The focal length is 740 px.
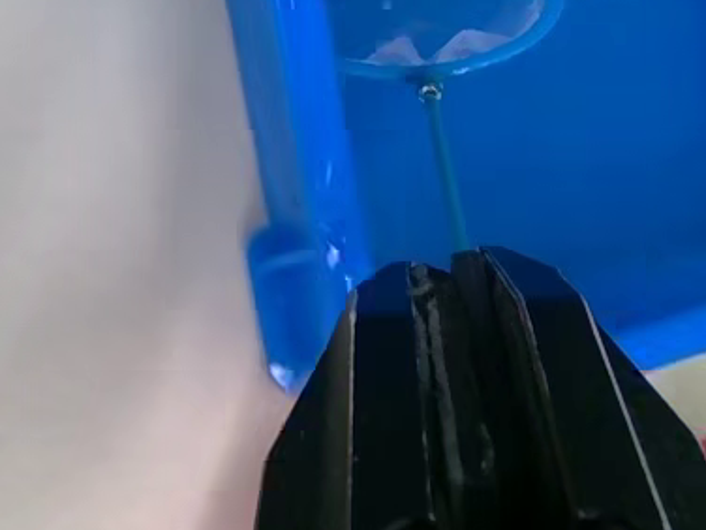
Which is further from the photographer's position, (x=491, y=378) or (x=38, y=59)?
(x=38, y=59)

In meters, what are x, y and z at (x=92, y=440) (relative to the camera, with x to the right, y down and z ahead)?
(-0.062, 0.042, 0.183)

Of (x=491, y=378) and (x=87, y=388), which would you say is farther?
(x=87, y=388)

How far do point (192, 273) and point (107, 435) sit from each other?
43mm

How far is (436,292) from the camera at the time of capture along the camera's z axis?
8.0cm

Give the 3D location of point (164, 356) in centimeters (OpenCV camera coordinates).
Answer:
(-4.6, 2.2, 18.7)

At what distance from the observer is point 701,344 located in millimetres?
169

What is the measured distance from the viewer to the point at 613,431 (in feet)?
0.201

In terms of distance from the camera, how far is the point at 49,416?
181mm

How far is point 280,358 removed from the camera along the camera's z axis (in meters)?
0.194

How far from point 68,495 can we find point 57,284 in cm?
5.0

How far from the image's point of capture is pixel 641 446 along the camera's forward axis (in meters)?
0.061

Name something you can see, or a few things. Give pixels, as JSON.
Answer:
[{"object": "net", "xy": [444, 6]}]

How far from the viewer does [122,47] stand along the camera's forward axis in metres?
0.190

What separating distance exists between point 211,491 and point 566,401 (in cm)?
14.5

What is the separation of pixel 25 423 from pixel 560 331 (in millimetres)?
150

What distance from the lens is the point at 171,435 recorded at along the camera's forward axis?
188 millimetres
